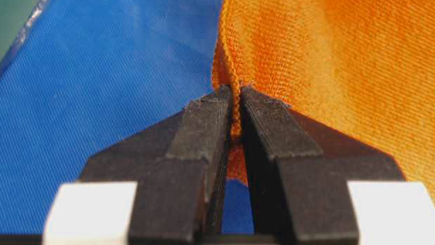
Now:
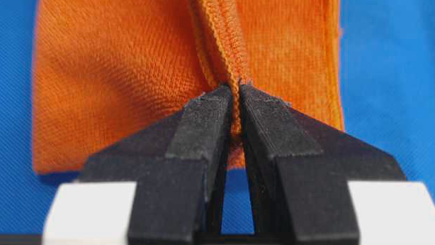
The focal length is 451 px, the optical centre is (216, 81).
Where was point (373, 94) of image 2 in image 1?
out of view
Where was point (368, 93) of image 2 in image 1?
out of view
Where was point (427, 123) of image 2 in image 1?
out of view
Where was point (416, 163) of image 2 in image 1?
out of view
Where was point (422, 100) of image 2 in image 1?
out of view
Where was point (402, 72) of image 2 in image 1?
out of view
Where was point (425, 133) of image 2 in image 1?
out of view
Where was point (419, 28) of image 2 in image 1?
out of view
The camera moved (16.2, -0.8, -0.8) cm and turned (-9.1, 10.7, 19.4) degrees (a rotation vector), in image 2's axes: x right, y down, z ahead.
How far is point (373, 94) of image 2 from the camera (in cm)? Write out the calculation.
Match in image 1: out of view, so can't triangulate
Depth ≈ 22.0 cm
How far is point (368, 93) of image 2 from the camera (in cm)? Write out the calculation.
Match in image 1: out of view, so can't triangulate
Depth ≈ 22.0 cm
